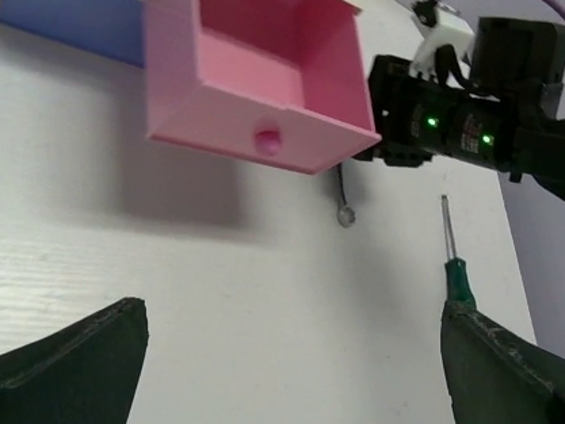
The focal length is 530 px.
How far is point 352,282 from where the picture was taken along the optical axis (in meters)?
0.552

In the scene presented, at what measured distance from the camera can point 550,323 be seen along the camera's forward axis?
0.806 meters

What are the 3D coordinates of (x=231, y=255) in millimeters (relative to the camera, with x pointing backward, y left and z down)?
(-465, 44, 38)

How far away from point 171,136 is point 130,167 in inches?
3.67

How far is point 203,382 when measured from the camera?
16.00 inches

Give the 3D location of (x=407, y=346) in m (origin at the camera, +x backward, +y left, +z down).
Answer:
(-0.572, -0.138, 0.148)

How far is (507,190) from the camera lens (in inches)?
35.69

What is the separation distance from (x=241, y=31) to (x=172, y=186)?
0.137m

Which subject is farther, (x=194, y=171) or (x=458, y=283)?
(x=458, y=283)

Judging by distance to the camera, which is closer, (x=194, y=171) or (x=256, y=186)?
(x=194, y=171)

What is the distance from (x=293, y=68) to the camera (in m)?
0.469

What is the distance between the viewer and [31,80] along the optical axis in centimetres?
40.8

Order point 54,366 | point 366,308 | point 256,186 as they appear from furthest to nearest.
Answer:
point 366,308, point 256,186, point 54,366

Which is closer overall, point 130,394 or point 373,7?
point 130,394

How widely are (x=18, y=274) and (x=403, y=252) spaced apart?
41.6cm

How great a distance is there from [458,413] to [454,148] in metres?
0.375

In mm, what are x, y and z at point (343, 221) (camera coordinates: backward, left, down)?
(-572, -66, 11)

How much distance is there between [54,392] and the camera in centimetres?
9.8

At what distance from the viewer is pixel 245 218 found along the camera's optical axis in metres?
0.490

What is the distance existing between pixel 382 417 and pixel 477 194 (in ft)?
1.363

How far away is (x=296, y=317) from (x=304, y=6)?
27.4 centimetres

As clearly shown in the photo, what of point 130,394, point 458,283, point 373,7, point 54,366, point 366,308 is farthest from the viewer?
point 373,7

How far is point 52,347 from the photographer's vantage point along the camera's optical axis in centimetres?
10.5
